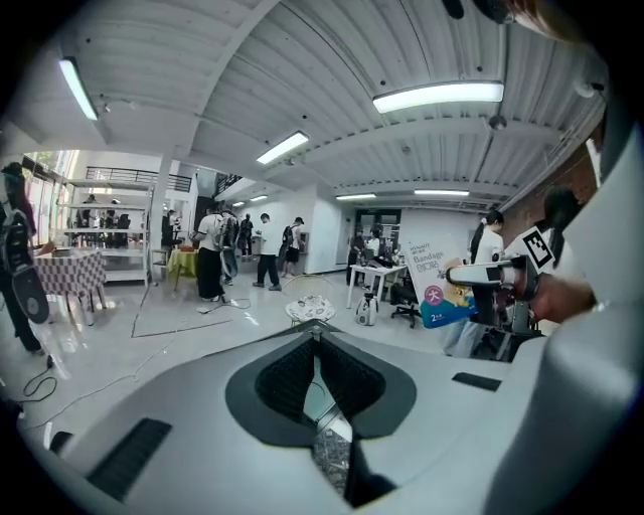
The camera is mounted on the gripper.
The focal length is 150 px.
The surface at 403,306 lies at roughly 2.64 m from the camera.
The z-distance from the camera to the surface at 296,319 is 1.14 m.
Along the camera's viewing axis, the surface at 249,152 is 2.61 m out.
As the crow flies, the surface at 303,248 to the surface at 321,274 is 1.09 m.
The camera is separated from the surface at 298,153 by 2.68 m.
